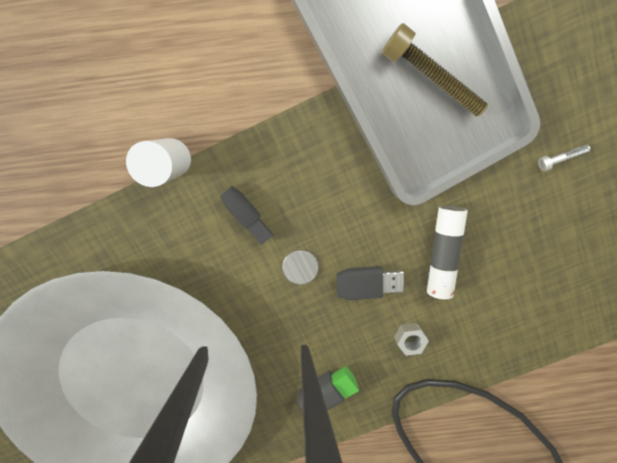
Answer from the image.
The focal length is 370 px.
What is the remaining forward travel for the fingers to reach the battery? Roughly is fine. 9 cm
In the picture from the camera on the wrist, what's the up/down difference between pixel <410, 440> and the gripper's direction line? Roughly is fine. down: 14 cm
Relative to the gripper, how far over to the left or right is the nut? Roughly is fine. right: 8 cm
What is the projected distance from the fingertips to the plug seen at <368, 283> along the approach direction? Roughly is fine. 10 cm
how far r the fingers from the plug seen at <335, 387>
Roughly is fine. 13 cm
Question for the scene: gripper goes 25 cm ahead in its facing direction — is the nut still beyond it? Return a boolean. false
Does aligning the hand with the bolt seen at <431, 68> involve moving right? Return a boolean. true
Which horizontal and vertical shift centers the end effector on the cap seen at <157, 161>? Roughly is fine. left: 5 cm, then up: 4 cm
